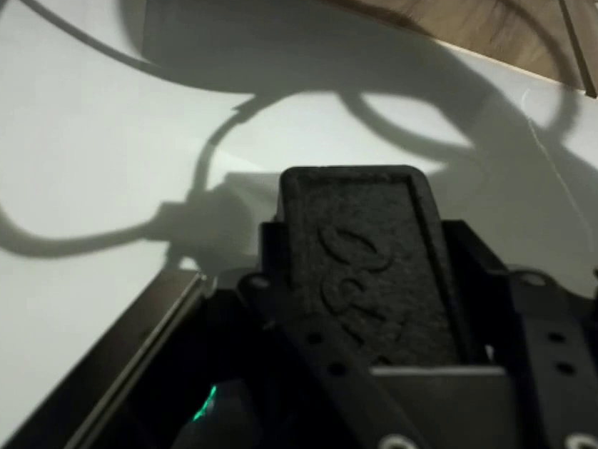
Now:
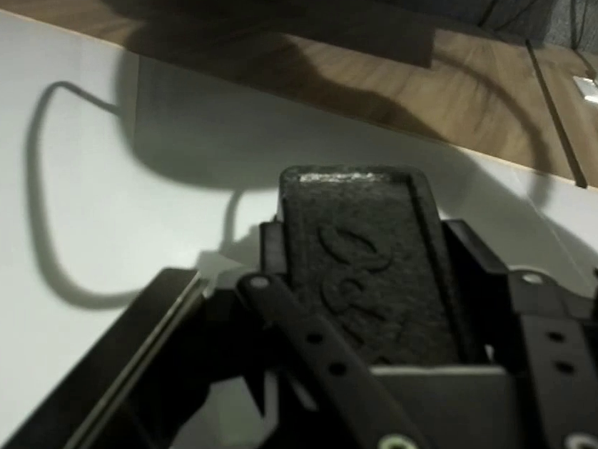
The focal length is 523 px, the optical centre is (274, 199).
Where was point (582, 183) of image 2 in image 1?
[592, 93]
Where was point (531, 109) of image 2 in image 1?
[549, 28]
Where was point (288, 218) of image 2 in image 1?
on the gripper
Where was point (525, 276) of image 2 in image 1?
on the gripper
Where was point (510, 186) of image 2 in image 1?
[521, 91]
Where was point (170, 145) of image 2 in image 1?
[186, 26]
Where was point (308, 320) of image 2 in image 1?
on the gripper
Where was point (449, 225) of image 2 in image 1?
on the gripper
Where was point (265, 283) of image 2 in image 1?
on the gripper
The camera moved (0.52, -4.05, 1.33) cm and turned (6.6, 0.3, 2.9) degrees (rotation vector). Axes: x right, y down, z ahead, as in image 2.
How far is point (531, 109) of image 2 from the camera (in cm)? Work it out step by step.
In image 1: (549, 28)
Lens distortion: small
Without the rotation = (549, 28) rotated by (-6.6, -0.3, -2.9) degrees = (530, 80)
Shift in y = 80 - 109 = -29 px
Pixels from centre = 80 - 199 = -119 px
Depth = (focal length * move down - pixels from centre * move ahead) / shift = (523 * (-4.05) - (-119) * 1.33) / (-29) = (-2118.15 - (-158.27)) / (-29) = -1959.88 / (-29) = 67.6 cm
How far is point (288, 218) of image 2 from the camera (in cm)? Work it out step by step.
In image 1: it moves with the camera, so can't triangulate
Depth by eye ≈ 15.9 cm
